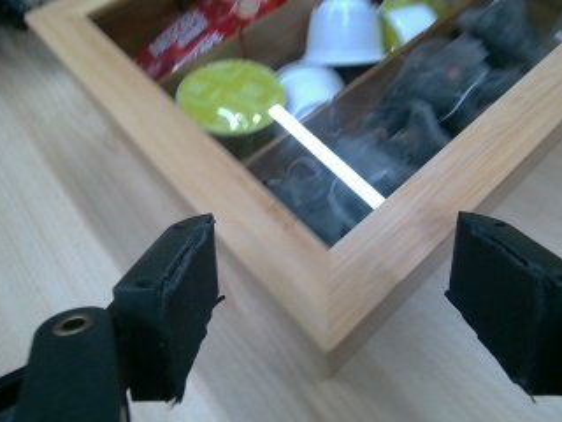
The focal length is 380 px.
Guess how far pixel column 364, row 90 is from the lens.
7.2 inches
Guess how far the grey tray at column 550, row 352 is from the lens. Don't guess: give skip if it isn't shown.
skip
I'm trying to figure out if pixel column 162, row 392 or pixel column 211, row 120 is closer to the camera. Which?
Pixel column 162, row 392
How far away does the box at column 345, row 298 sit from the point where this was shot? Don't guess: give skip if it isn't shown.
4.6 inches
